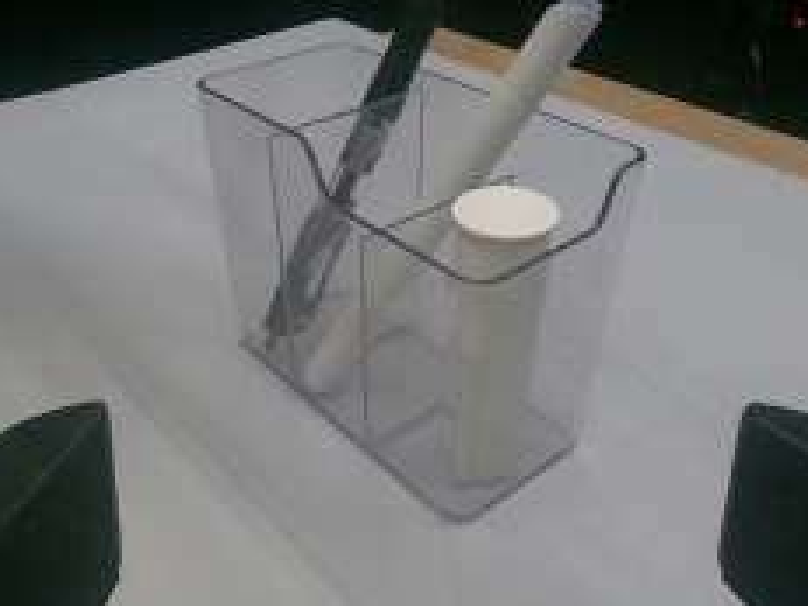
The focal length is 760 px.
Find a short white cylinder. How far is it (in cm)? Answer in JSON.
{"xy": [508, 215], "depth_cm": 18.8}
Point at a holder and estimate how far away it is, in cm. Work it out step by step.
Pixel: (383, 397)
Endpoints: (220, 218), (597, 349)
Span in pixels = sqrt((597 - 220)**2 + (349 - 218)**2) = 399 px
True span ~ 13.0 cm
Distance = focal length * true span / span in pixels = 760 * 13.0 / 399 = 24.8 cm
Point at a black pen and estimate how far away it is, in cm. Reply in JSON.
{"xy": [323, 232], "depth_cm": 21.2}
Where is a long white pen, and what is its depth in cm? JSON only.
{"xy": [568, 19], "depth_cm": 18.9}
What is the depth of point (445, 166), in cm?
22.0
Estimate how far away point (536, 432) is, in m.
0.23
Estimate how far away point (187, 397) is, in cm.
27.8
